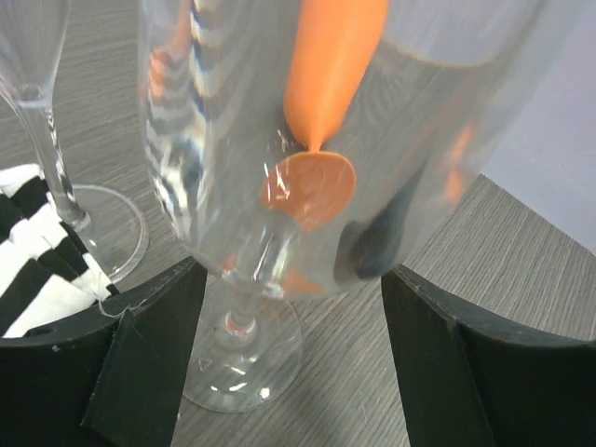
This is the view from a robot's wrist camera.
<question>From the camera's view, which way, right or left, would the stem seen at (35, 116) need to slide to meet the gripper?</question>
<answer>right</answer>
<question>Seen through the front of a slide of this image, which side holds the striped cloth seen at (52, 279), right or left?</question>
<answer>left</answer>
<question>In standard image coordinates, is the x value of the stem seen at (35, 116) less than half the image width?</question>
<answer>yes</answer>
